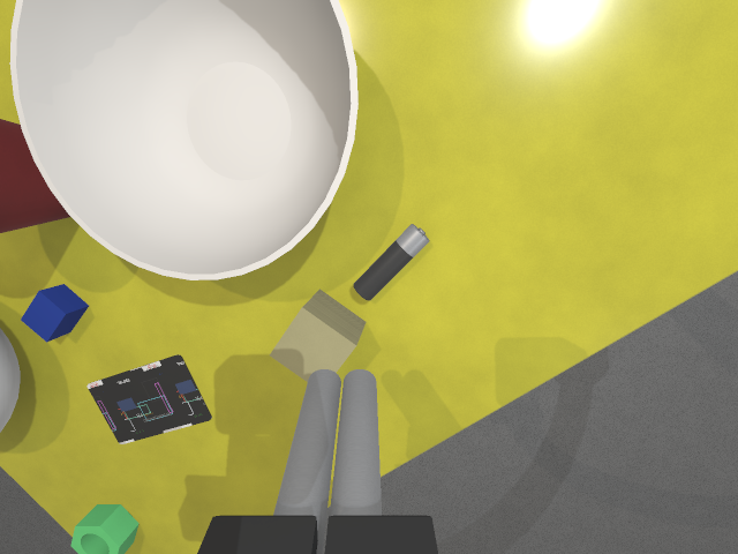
dist the card located at column 150, row 399 to the cube located at column 318, row 337: 0.161m.
depth at the bowl located at column 188, row 122: 0.208m.
depth excess of the card located at column 150, row 399 over the battery located at column 391, row 262: 0.062m.
the nut located at column 107, row 528 z distance from camera: 0.278m.
the block located at column 54, row 312 → the battery located at column 391, row 262 length: 0.224m.
estimated depth of the spot at pixel column 20, row 269: 0.253m.
farther object (the cube located at column 318, row 337 | the block located at column 54, row 312): The block.
